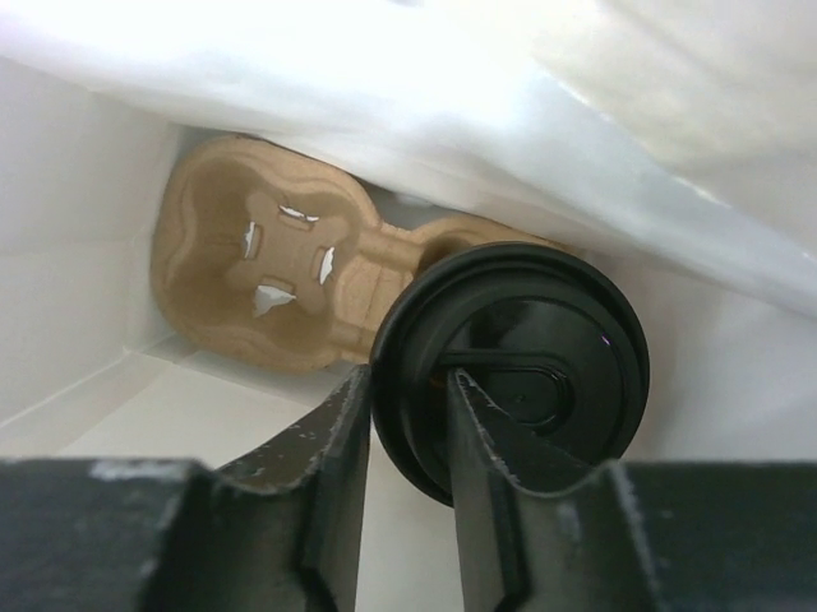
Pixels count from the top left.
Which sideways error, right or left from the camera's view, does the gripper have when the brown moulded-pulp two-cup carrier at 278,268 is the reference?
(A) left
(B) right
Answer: (B) right
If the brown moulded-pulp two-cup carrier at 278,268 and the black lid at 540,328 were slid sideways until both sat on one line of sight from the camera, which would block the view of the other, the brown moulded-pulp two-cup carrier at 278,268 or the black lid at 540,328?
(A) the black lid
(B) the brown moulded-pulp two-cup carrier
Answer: (A) the black lid
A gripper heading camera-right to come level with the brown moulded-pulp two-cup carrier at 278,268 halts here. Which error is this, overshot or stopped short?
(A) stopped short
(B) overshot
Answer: (B) overshot
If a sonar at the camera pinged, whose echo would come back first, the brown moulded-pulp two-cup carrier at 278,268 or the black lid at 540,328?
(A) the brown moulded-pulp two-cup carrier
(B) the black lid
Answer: (B) the black lid
